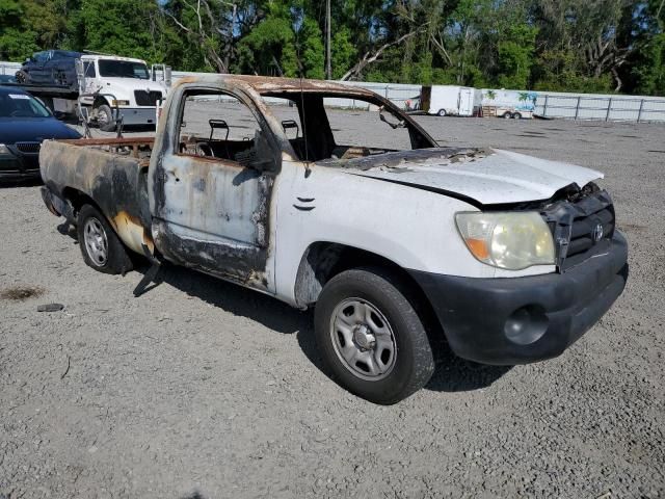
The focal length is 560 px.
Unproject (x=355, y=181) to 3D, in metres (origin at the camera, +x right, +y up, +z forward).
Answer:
(0.13, 0.37, 3.05)

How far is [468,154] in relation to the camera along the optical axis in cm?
391

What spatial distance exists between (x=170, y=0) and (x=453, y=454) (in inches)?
2323

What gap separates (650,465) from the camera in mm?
2707

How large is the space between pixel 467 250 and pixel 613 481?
1263 mm

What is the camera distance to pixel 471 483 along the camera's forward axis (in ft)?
8.48

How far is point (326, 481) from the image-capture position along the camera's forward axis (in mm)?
2590

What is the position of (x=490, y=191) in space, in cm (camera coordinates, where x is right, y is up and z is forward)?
(80, 29, 282)

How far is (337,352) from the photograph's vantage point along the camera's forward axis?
3.28 metres

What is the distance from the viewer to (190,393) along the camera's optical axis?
10.8ft

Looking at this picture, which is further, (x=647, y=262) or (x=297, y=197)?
(x=647, y=262)

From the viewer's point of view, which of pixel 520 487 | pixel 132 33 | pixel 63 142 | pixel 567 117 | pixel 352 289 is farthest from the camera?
pixel 132 33

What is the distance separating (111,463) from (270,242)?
1.48 m

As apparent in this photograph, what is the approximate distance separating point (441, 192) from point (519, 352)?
0.88 metres

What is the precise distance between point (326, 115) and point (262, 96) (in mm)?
1629

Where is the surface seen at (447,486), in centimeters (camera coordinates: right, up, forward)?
(53, -109, 257)

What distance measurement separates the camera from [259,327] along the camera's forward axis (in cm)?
413

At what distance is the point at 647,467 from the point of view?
269 centimetres

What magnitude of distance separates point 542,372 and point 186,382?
7.34 ft

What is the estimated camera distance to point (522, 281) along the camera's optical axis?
8.82 ft

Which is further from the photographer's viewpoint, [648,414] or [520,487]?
[648,414]

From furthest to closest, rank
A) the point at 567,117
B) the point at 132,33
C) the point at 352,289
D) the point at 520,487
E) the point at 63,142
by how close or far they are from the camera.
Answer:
the point at 132,33
the point at 567,117
the point at 63,142
the point at 352,289
the point at 520,487

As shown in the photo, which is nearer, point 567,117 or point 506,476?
point 506,476
